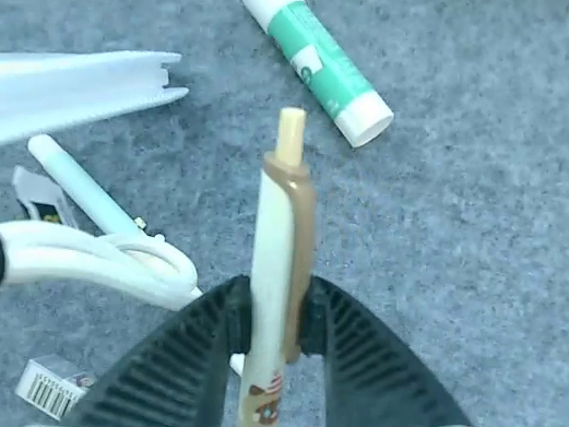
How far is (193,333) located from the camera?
105 millimetres

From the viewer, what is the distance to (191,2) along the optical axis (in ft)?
0.740

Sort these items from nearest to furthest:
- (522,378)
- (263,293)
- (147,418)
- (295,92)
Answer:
(147,418)
(263,293)
(522,378)
(295,92)

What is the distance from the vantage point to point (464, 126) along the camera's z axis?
0.195m

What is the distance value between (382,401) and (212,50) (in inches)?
7.02

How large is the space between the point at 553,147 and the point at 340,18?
0.102 metres

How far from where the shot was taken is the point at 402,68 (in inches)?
7.96

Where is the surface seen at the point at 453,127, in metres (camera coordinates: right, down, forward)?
(0.068, -0.035, 0.196)

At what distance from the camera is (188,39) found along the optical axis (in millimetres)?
224

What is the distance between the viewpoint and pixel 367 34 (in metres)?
0.207

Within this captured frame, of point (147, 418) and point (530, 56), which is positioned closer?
point (147, 418)

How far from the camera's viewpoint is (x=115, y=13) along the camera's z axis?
233 mm

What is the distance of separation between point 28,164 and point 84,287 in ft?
0.214

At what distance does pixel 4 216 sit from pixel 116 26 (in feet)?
0.337

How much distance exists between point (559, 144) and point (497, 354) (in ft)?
0.274

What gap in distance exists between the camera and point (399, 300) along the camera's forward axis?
0.194m

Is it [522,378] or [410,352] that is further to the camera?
[522,378]

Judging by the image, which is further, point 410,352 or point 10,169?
point 10,169

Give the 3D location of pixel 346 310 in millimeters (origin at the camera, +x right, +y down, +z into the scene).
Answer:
(15, 23, 115)

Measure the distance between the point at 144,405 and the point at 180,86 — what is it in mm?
166

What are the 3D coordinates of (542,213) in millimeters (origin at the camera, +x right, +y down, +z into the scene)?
(98, 0, 186)

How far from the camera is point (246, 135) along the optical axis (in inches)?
8.42

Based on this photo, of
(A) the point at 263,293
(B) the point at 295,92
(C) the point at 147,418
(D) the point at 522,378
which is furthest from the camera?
(B) the point at 295,92
